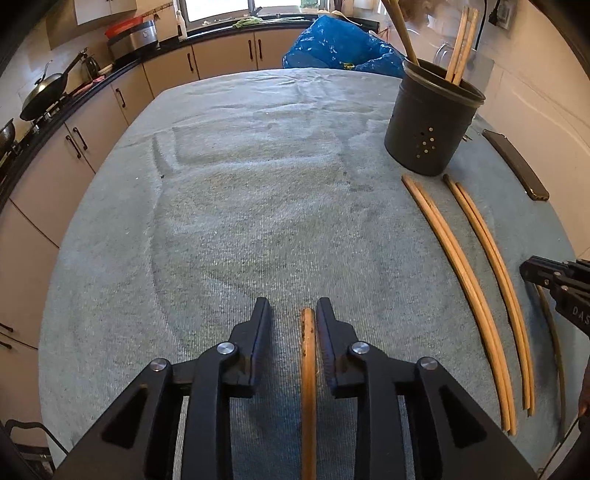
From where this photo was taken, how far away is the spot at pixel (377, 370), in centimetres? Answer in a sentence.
In camera coordinates, the spot at pixel (377, 370) has a depth of 6.3 cm.
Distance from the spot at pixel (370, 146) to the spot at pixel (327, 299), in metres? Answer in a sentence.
The spot at pixel (370, 146) lies at a distance from the spot at pixel (327, 299) of about 0.171 m.
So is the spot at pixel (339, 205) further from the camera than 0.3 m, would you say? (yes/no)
no
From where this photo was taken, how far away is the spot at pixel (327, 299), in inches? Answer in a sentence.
The distance from the camera to the spot at pixel (327, 299) is 4.7 in.
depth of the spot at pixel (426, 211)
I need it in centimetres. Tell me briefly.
The depth of the spot at pixel (426, 211) is 16.0 cm.
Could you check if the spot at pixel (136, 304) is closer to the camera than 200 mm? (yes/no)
yes
